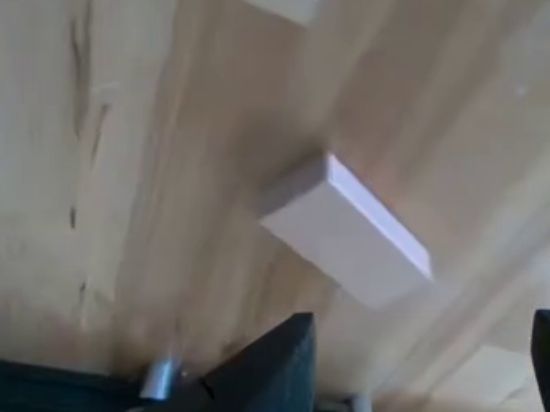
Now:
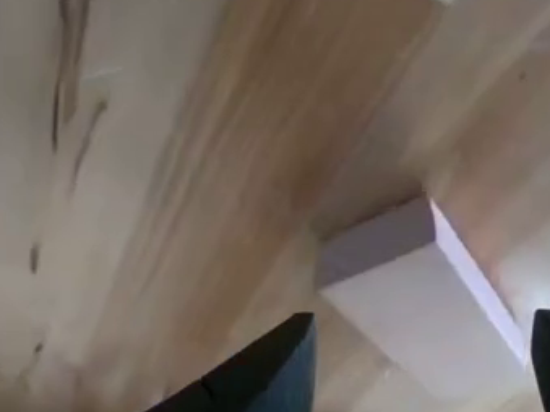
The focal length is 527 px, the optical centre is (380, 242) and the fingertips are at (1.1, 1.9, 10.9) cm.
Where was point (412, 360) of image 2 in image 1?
[346, 278]
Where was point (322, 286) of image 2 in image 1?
[258, 218]
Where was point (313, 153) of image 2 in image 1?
[242, 129]
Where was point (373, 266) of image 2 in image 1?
[288, 198]
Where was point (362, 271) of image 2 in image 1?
[284, 206]
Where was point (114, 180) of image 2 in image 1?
[119, 157]
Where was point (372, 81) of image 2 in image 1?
[269, 82]
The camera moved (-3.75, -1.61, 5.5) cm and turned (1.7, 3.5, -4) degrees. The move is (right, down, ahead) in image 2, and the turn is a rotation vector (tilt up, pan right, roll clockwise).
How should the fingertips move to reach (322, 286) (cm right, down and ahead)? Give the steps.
Match in image 1: (258, 218)
Lens distortion: small
Corrected for the turn = (258, 218) rotated by (-1.7, -3.5, 4) degrees = (225, 224)
Shift in x = 225 − 322 = -97 px
Pixels from centre = 225 − 380 = -155 px
Depth = (focal length × move right − pixels from centre × move ahead) / shift = (527 × (-3.75) − (-155) × 5.5) / (-97) = (-1976.25 − (-852.5)) / (-97) = -1123.75 / (-97) = 11.6 cm
Right of the camera = (x − centre x) × depth / focal length = (322 − 380) × 11.6 / 527 = -1.3 cm
Down from the camera = (y − centre y) × depth / focal length = (286 − 242) × 11.6 / 527 = 1.0 cm
From the fingertips = (right, down, depth) − fingertips = (-1.3, 1.0, 11.6) − (1.1, 1.9, 10.9) = (-2.4, -0.9, 0.7) cm
Would closing now pinch that exact spot? maybe
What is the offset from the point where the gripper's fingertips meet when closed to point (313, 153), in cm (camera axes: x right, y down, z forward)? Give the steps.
Match in image 1: (242, 129)
Lens distortion: small
Corrected for the turn = (242, 129) rotated by (-1.7, -3.5, 4) degrees = (216, 133)
Shift in x = 216 − 313 = -97 px
Pixels from centre = 216 − 380 = -164 px
Depth = (focal length × move right − pixels from centre × move ahead) / shift = (527 × (-3.75) − (-164) × 5.5) / (-97) = (-1976.25 − (-902)) / (-97) = -1074.25 / (-97) = 11.1 cm
Right of the camera = (x − centre x) × depth / focal length = (313 − 380) × 11.1 / 527 = -1.4 cm
Down from the camera = (y − centre y) × depth / focal length = (153 − 242) × 11.1 / 527 = -1.9 cm
From the fingertips = (right, down, depth) − fingertips = (-1.4, -1.9, 11.1) − (1.1, 1.9, 10.9) = (-2.5, -3.8, 0.2) cm
Would closing now pinch that exact spot? no
